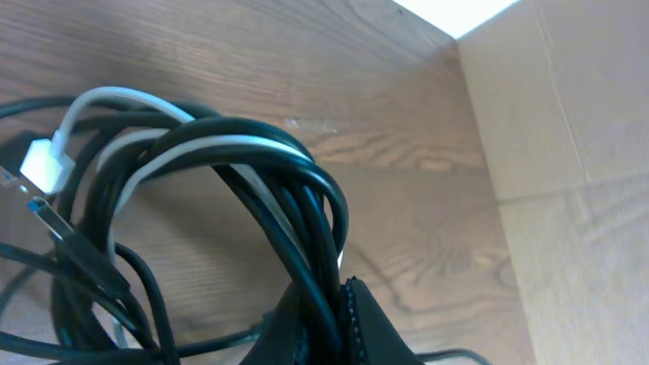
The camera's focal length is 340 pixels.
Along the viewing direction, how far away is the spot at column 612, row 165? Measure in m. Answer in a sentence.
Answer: The spot at column 612, row 165 lies at roughly 0.575 m from the camera.
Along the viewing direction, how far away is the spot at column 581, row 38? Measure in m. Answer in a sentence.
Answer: The spot at column 581, row 38 lies at roughly 0.608 m from the camera.
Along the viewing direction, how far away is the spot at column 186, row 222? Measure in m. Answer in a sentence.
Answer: The spot at column 186, row 222 lies at roughly 0.301 m from the camera.
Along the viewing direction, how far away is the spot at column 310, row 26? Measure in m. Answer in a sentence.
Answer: The spot at column 310, row 26 lies at roughly 0.476 m from the camera.
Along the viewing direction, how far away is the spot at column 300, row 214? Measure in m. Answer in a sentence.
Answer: The spot at column 300, row 214 lies at roughly 0.096 m from the camera.
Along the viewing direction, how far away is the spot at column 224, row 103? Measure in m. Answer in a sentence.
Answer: The spot at column 224, row 103 lies at roughly 0.354 m from the camera.
